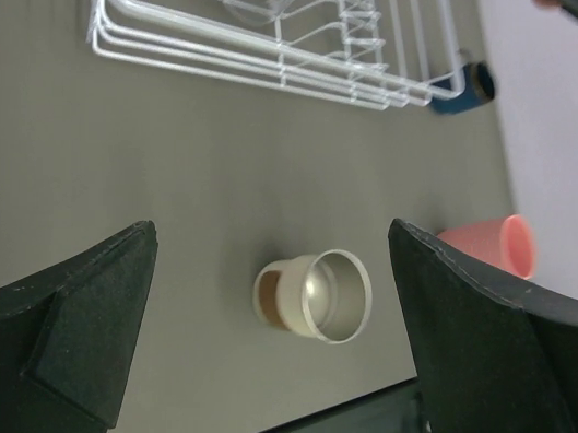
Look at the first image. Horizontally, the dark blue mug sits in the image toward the right.
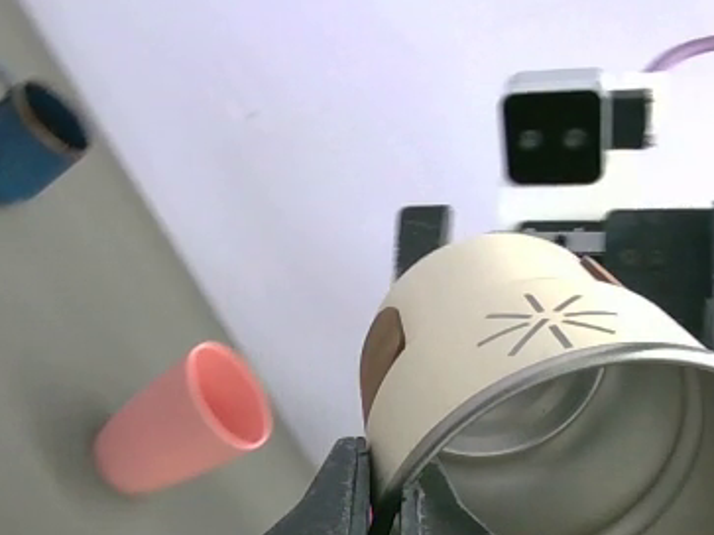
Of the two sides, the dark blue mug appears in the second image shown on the left.
